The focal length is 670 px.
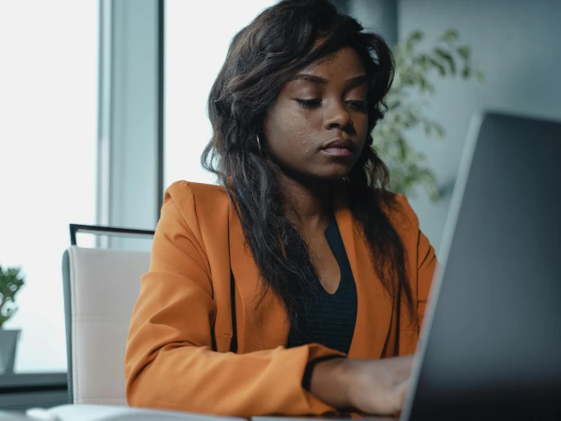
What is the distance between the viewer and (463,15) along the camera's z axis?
312 cm

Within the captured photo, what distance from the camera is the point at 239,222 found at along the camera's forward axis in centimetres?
123

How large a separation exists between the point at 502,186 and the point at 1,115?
1826 mm

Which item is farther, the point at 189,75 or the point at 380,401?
the point at 189,75

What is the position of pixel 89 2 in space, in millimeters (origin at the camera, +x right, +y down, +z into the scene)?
(-670, -731, 2349)

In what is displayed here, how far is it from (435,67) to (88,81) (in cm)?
163

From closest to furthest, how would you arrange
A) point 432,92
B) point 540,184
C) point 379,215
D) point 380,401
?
point 540,184 < point 380,401 < point 379,215 < point 432,92

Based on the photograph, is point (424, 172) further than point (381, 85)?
Yes

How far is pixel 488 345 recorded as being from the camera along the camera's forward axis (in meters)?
0.46

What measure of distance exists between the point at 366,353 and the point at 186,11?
1.85m

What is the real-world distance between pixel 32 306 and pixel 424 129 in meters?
1.95

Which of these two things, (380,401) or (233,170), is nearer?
(380,401)

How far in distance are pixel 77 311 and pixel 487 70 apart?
2442mm

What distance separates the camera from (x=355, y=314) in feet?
4.04

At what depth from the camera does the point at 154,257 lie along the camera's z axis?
1.09m

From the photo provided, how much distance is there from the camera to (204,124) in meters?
2.60

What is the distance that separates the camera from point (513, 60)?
2.99 m

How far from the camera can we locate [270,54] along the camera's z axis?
1.26m

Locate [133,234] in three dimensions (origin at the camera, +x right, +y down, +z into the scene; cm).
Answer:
(-30, 5, 135)

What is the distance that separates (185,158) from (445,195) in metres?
1.25

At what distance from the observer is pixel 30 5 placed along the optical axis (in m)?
2.10

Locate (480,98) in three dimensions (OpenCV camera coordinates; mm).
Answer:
(916, -513, 3056)

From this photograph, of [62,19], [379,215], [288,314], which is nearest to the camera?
[288,314]
